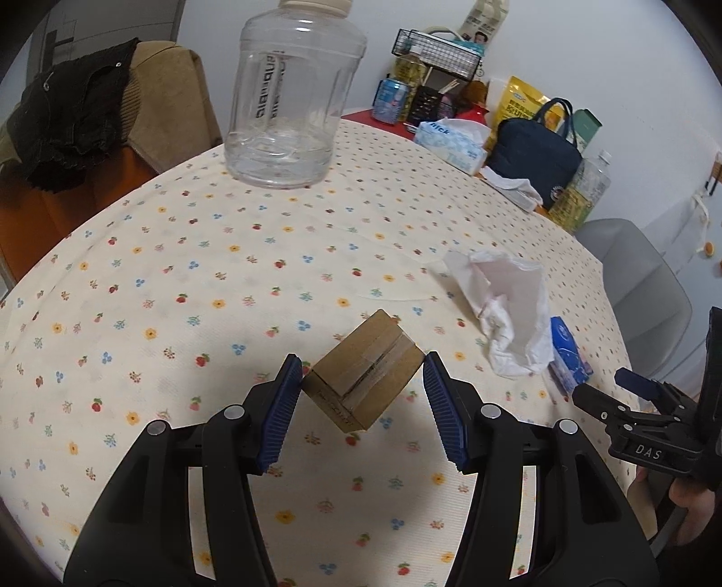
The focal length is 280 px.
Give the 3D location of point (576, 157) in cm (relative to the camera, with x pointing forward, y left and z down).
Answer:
(45.9, -51.9, -31.6)

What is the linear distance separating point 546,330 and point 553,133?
1.958 ft

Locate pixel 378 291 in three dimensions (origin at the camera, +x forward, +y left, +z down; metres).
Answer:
(0.201, -0.013, 0.001)

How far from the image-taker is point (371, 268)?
0.21 m

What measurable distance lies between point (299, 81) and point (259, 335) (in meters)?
0.21

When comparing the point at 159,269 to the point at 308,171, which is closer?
the point at 159,269

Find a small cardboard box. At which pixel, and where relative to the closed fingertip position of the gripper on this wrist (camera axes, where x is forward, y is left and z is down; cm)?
[364,376], offset (-2.6, -0.2, -0.1)

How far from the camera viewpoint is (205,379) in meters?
0.12

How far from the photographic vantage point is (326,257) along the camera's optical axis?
208 mm

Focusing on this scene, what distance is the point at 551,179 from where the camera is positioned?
515 mm

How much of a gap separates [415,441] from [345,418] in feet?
0.19

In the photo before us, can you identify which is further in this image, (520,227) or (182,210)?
(520,227)

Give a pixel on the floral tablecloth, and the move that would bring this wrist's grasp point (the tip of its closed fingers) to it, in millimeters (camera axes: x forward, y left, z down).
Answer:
[181, 280], offset (24, 117, -40)

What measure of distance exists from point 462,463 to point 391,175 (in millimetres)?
351

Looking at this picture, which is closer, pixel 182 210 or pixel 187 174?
pixel 182 210

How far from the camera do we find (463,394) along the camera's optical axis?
8.5 cm

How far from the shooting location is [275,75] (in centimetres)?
17.5

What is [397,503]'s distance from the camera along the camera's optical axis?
108 millimetres

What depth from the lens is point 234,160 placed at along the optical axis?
0.23m
